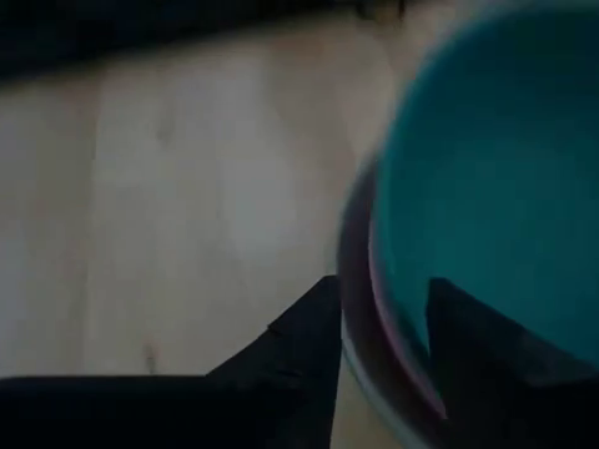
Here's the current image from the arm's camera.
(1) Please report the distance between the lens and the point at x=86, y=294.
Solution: ~23.8 cm
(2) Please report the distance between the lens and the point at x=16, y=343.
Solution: ~23.2 cm
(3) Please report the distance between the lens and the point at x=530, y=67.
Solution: ~15.3 cm
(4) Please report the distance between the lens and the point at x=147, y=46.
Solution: ~31.8 cm
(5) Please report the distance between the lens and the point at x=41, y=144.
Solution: ~29.4 cm
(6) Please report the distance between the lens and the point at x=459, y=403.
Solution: ~7.6 cm
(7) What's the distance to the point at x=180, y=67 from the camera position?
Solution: ~30.8 cm
